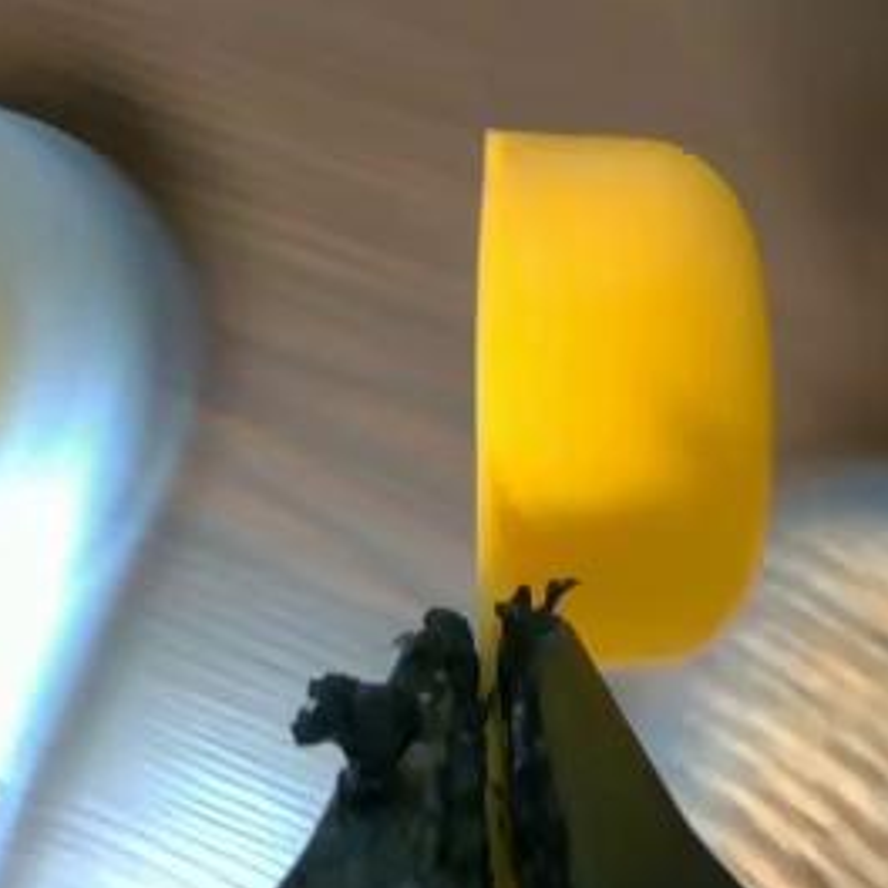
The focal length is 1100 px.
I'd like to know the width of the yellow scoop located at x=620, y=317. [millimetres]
32 millimetres

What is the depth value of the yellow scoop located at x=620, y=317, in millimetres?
117 millimetres

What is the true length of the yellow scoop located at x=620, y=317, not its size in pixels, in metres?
0.059 metres

